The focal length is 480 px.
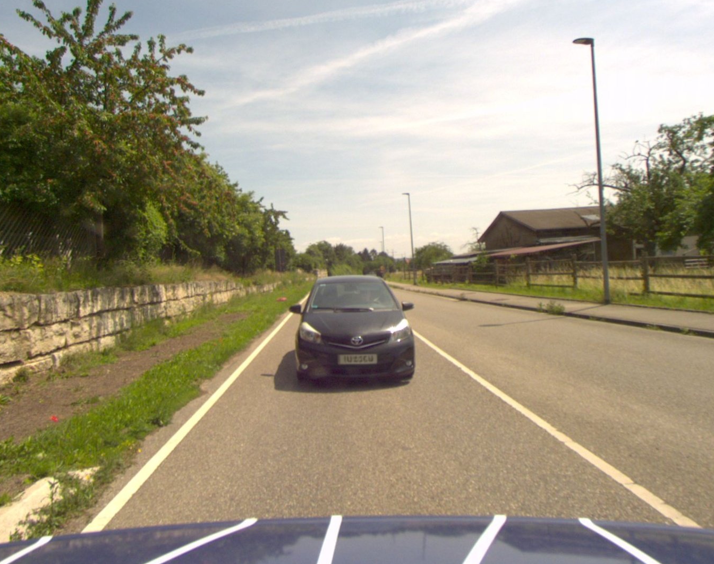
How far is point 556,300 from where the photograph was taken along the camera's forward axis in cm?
1817

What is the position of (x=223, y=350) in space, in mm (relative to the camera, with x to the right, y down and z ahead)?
(-2877, 1464, 10268)

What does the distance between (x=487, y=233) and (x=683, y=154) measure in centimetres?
2752

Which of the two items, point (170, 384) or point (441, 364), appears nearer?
point (170, 384)

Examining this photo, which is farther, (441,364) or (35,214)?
(35,214)

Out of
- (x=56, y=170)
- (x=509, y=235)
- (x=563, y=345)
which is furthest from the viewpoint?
(x=509, y=235)

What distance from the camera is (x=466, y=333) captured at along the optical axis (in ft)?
39.5

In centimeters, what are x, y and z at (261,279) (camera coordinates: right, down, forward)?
(-725, -19, 3569)

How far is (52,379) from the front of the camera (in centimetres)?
786

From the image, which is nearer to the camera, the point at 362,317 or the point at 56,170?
the point at 362,317

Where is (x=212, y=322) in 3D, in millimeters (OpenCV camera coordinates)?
(-5369, 1476, 17594)

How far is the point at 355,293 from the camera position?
8.36 meters

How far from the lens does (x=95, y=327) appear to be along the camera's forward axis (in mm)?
9550

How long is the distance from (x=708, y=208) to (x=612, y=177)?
7.32 m

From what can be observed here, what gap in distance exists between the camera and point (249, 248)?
30771 mm

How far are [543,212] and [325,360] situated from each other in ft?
148

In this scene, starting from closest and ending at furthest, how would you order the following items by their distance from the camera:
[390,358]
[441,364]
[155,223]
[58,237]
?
[390,358] → [441,364] → [58,237] → [155,223]

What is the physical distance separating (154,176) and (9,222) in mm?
3200

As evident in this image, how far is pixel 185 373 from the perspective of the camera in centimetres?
796

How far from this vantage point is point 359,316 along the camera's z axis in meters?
7.48

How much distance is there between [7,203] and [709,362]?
43.6 feet

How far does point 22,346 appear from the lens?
7.27m

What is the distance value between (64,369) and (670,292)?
15565 mm
